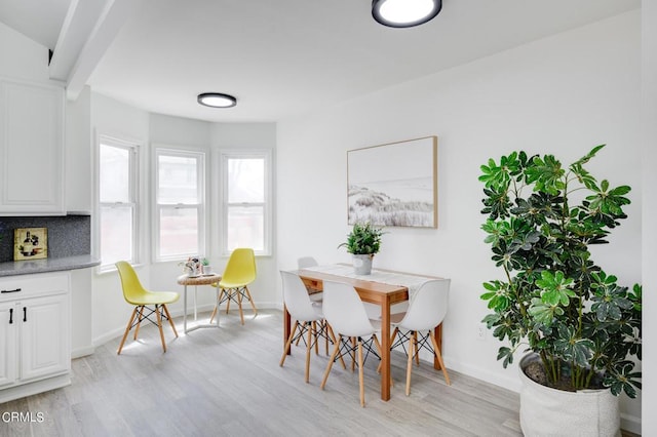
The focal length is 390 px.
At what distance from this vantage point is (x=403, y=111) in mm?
3664

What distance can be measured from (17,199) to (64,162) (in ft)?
1.43

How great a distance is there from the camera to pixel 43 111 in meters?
3.09

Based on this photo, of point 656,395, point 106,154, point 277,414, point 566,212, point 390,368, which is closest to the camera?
point 656,395

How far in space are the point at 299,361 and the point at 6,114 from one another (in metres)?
3.07

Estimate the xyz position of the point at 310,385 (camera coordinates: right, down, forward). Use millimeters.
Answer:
(-141, 1312, 3029)

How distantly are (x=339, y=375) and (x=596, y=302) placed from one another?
198cm

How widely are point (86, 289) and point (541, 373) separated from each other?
3837mm

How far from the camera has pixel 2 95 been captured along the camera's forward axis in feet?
9.51

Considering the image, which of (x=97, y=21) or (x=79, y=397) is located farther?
(x=79, y=397)

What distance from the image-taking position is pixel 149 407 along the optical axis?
8.81ft

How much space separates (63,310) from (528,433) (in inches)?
131

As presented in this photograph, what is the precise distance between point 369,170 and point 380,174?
0.16 metres

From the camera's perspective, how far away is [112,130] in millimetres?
4117

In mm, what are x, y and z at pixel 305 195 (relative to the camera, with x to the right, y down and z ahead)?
(-289, -289, 4820)

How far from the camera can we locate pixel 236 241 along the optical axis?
5.36m

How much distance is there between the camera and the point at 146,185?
15.3 ft

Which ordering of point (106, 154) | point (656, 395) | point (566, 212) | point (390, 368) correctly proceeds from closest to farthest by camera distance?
point (656, 395) < point (566, 212) < point (390, 368) < point (106, 154)

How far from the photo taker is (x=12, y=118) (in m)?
2.94

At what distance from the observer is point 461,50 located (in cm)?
291

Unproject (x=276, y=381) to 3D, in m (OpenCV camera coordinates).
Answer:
(-0.42, 1.32, 3.12)

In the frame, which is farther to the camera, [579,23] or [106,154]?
[106,154]

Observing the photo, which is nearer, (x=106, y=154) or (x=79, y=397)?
(x=79, y=397)
